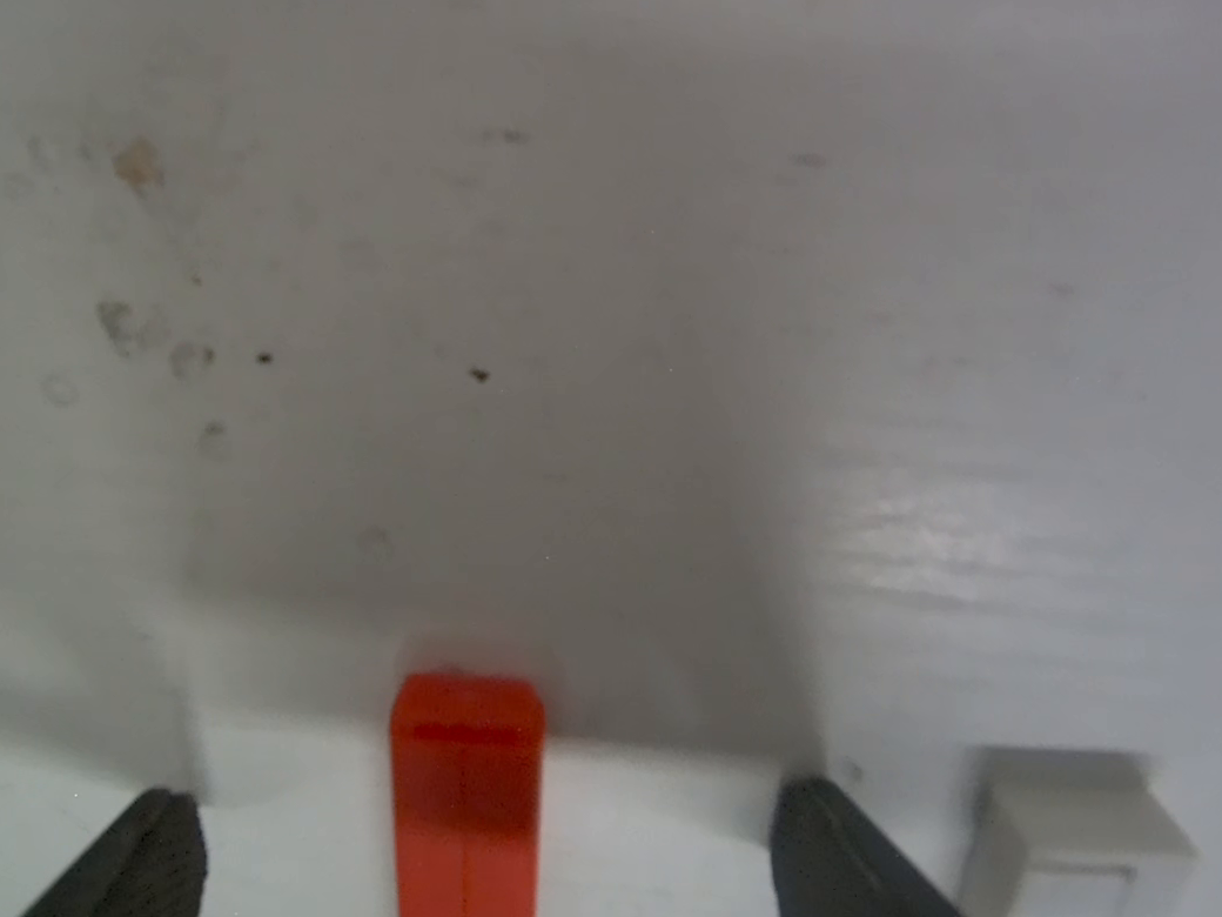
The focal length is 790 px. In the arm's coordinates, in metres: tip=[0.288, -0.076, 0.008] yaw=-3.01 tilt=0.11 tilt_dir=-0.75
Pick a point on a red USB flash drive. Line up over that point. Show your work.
Red USB flash drive: at (465, 877)
Where the gripper would land: (498, 822)
Error right in the picture ≈ -0.003 m
Error up in the picture ≈ -0.003 m
Picture right, in the arm's axes = (cos(yaw), sin(yaw)) = (cos(-3.01), sin(-3.01)) = (-0.991, -0.131)
Picture up, in the arm's axes = (-sin(yaw), cos(yaw)) = (0.131, -0.991)
Move = error right × picture right + error up × picture up = -0.003 × (-0.991, -0.131) + (-0.003) × (0.131, -0.991) = (0.003, 0.003) m
New position = tip + move = (0.288, -0.076) + (0.003, 0.003) = (0.291, -0.073) m
Length of the move = √(0.003² + 0.003²) = 0.004 m
Lined up before the move (within 0.02 m)? 0.004 < 0.02, so yes
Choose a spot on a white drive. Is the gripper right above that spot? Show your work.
White drive: at (1075, 839)
Where the gripper would land: (498, 822)
Error right in the picture ≈ 0.063 m
Error up in the picture ≈ 0.008 m (measured in the arm's xy plane; from this camera angle, the point appears below the landing spot)
Picture right, in the arm's axes = (cos(yaw), sin(yaw)) = (cos(-3.01), sin(-3.01)) = (-0.991, -0.131)
Picture up, in the arm's axes = (-sin(yaw), cos(yaw)) = (0.131, -0.991)
Move = error right × picture right + error up × picture up = 0.063 × (-0.991, -0.131) + 0.008 × (0.131, -0.991) = (-0.061, -0.016) m
New position = tip + move = (0.288, -0.076) + (-0.061, -0.016) = (0.227, -0.092) m
Length of the move = √((-0.061)² + (-0.016)²) = 0.063 m
Lined up (within 0.02 m)? 0.063 ≥ 0.02, so no
